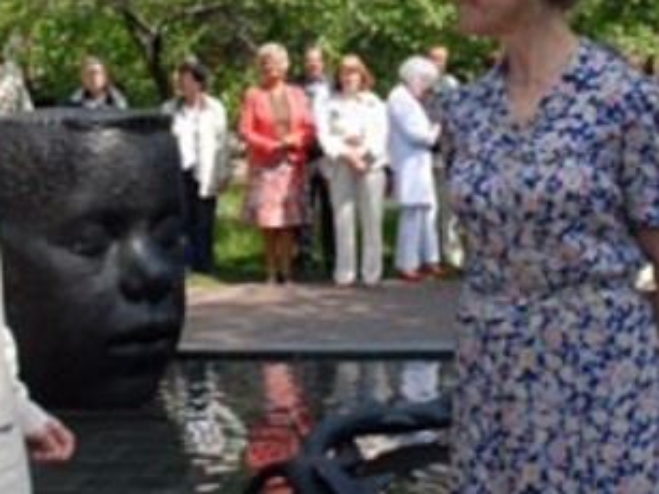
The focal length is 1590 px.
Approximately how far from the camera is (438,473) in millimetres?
6996

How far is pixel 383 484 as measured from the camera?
6301mm

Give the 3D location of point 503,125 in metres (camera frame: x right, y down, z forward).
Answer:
(0.34, -0.24, 3.13)

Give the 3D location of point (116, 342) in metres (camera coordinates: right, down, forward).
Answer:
(-0.98, 0.44, 7.53)

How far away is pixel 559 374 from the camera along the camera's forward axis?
3080 millimetres

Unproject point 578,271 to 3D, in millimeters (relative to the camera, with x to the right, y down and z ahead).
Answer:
(482, 48, 3062)

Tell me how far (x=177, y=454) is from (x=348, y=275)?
19.1 feet

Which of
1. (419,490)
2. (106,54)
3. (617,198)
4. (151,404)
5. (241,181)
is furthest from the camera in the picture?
(241,181)

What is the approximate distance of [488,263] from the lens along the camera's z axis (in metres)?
3.16

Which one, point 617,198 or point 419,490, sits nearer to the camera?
point 617,198

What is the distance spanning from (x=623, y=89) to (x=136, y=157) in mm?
4523

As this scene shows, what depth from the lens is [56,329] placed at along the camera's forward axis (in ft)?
24.2

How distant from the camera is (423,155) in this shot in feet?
42.8

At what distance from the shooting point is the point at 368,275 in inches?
520

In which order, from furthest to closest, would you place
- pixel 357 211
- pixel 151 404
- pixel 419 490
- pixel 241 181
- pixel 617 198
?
pixel 241 181 → pixel 357 211 → pixel 151 404 → pixel 419 490 → pixel 617 198

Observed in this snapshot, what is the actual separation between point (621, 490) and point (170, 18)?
13738mm

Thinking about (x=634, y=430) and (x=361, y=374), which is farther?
(x=361, y=374)

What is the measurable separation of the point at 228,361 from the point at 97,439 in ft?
6.42

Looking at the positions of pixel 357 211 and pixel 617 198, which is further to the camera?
pixel 357 211

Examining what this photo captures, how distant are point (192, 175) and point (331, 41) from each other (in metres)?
4.78

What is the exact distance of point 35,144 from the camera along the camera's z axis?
23.8 feet

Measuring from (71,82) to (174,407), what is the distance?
995cm

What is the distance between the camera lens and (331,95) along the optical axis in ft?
44.4
